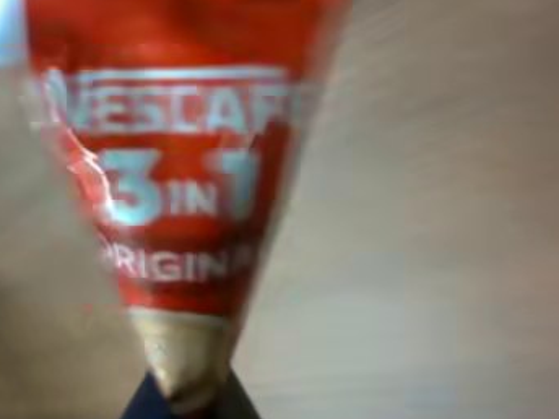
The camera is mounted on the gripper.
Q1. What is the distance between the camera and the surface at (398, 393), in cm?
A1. 26.4 centimetres

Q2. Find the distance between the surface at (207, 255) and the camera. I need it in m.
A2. 0.065 metres

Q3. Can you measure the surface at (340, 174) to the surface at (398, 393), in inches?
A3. 4.4 inches

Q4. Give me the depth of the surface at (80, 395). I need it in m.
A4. 0.377 metres

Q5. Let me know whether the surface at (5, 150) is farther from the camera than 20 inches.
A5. no

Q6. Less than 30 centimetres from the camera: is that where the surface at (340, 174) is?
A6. yes

